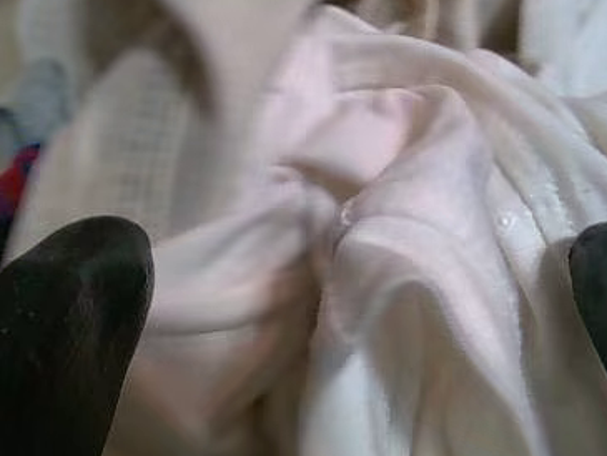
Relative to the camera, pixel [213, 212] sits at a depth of 11.9 centimeters.
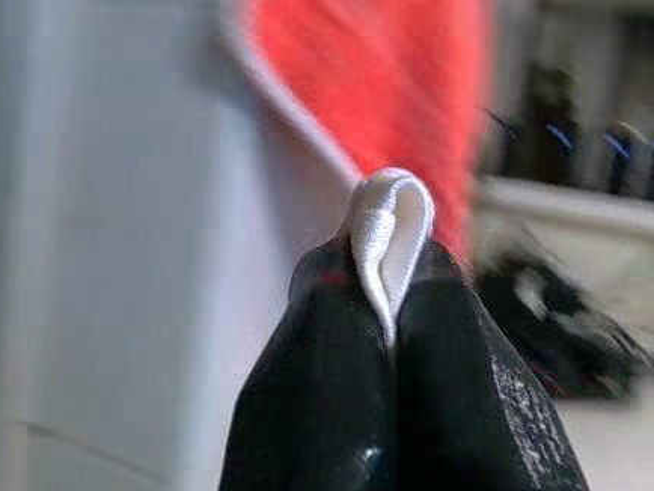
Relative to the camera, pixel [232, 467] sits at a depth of 6.3 centimeters.
